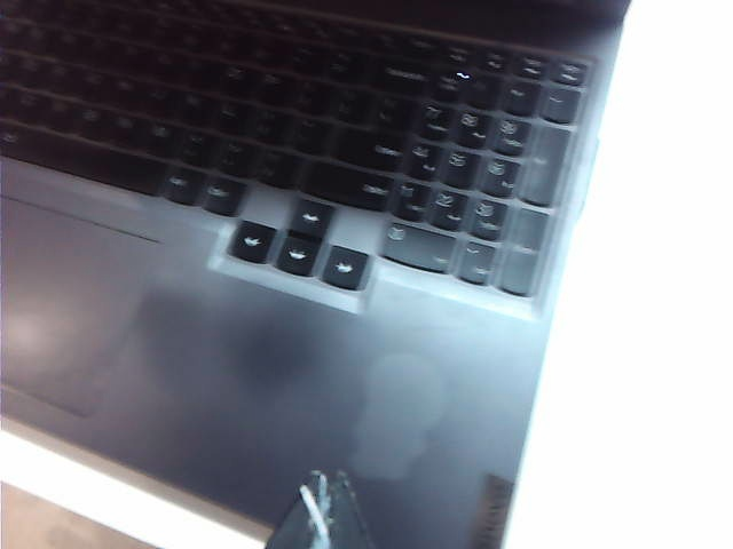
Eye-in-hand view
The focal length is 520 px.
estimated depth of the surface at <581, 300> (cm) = 20.9
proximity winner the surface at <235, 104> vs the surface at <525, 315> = surface at <525, 315>
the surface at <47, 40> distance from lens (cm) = 26.8
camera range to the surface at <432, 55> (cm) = 23.0
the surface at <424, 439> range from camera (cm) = 18.4
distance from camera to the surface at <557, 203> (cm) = 20.2
